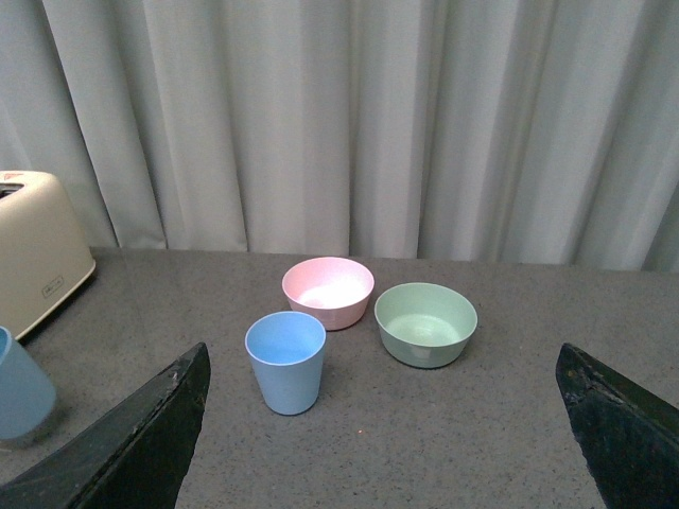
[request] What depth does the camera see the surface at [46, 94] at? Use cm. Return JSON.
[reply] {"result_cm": 58.2}
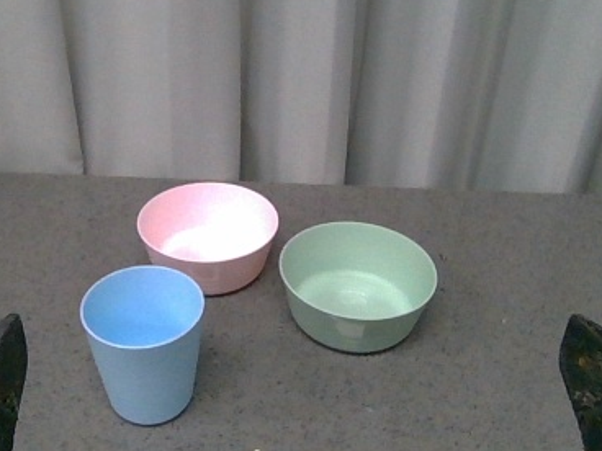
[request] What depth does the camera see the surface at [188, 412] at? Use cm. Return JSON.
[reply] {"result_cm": 43.8}
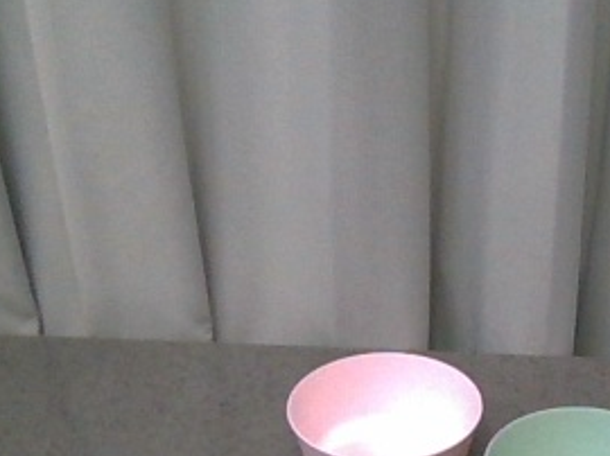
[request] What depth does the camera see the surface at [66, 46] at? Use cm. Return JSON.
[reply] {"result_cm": 62.0}
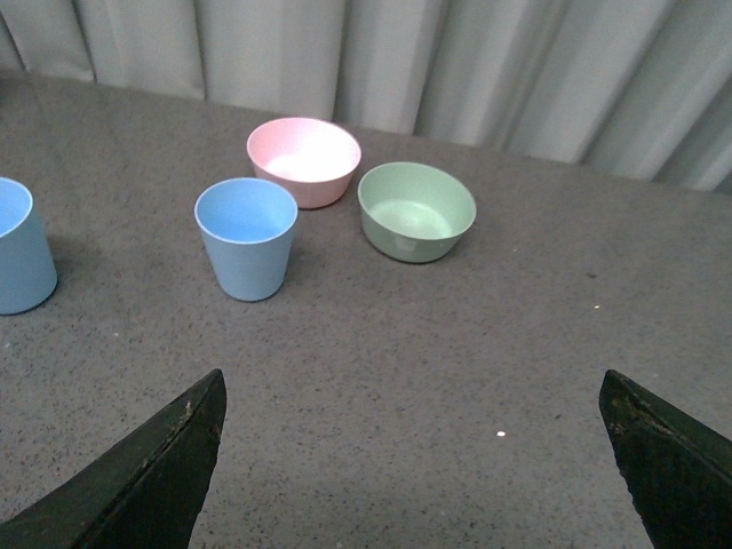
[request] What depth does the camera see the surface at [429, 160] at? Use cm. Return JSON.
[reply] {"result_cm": 59.3}
